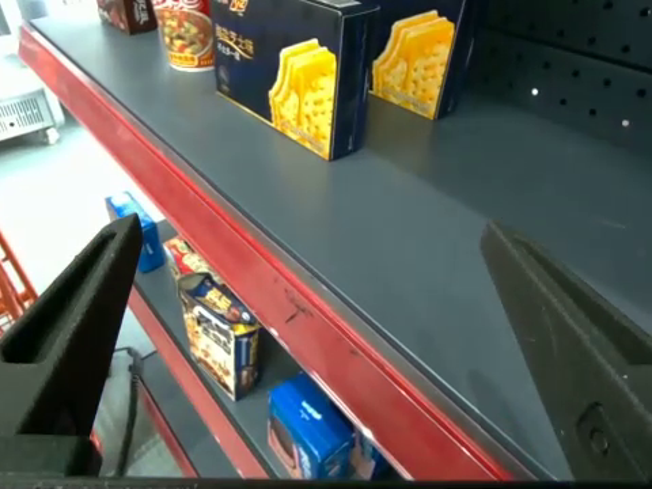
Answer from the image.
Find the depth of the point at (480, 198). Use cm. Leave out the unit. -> 35.1
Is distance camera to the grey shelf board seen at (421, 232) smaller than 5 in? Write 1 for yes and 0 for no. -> 0
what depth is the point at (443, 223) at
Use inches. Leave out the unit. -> 12.9
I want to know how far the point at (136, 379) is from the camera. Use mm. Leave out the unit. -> 1024
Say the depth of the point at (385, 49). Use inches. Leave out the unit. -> 16.9
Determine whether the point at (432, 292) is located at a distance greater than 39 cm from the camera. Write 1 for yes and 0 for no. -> 0
